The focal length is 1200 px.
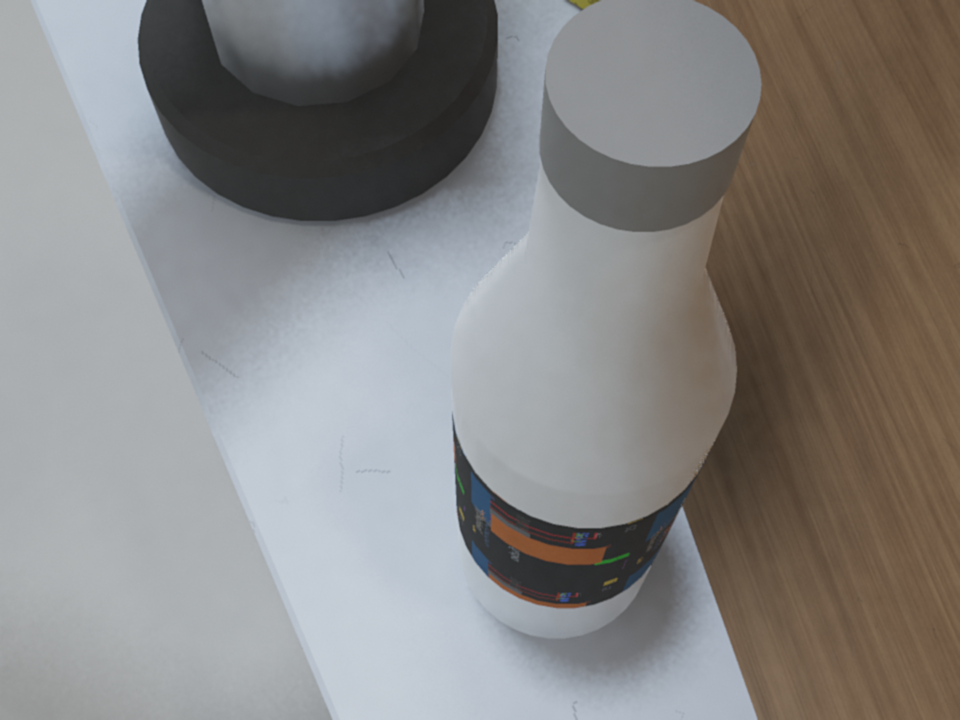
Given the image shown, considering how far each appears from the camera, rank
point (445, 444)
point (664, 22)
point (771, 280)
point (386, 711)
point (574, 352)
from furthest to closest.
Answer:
point (445, 444), point (386, 711), point (771, 280), point (574, 352), point (664, 22)

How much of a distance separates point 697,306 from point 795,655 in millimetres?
130

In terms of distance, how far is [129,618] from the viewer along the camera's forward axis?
111.1 cm

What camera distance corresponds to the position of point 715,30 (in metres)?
0.170

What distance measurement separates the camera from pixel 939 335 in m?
0.193

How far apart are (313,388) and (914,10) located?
0.259 m

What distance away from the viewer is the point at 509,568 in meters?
0.307

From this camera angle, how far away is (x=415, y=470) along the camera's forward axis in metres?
0.386

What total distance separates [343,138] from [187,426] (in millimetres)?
842

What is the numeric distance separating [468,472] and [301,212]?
0.566 ft

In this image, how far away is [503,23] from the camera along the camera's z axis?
46.3 centimetres

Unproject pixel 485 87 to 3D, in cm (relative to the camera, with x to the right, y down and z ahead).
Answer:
(0.2, -9.5, 41.6)

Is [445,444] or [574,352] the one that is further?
[445,444]

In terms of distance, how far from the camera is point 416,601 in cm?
36.8

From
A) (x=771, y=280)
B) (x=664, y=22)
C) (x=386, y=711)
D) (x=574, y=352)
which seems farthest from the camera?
(x=386, y=711)

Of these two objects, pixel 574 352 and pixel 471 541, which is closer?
pixel 574 352

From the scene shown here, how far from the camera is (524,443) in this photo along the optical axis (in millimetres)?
234

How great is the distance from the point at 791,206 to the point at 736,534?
12.1 centimetres

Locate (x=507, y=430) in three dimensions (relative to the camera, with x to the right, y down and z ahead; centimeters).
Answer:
(0.5, 1.4, 23.5)

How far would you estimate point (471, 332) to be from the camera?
23.9 centimetres

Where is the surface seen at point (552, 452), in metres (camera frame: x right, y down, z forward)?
(0.014, 0.018, 0.232)

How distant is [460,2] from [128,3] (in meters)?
0.138
